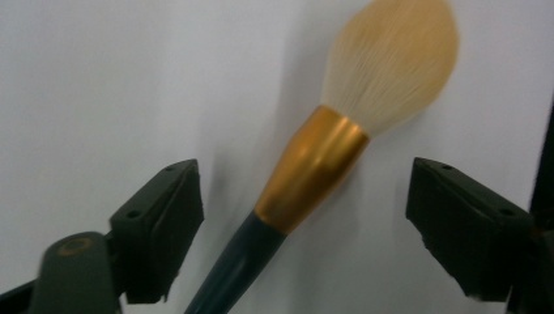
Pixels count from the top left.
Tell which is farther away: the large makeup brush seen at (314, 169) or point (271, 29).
point (271, 29)

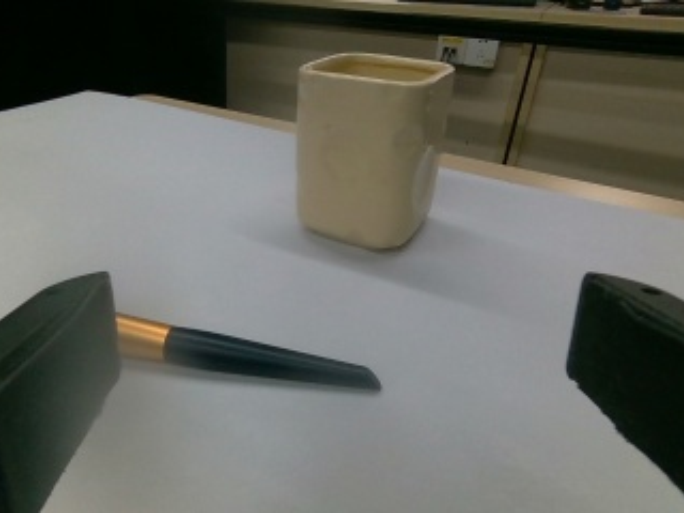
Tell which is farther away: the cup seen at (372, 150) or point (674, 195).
point (674, 195)

